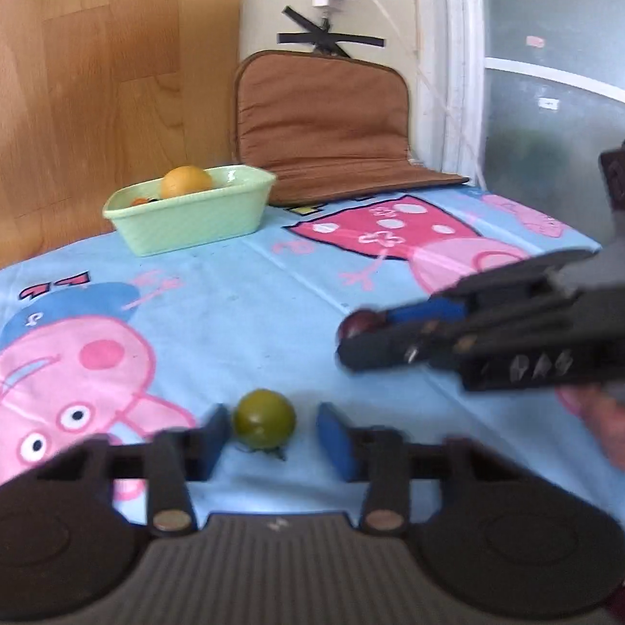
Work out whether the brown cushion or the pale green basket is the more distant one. brown cushion
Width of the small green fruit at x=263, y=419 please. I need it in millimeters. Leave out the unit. 26
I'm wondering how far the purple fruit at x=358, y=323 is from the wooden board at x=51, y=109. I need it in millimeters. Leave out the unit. 443
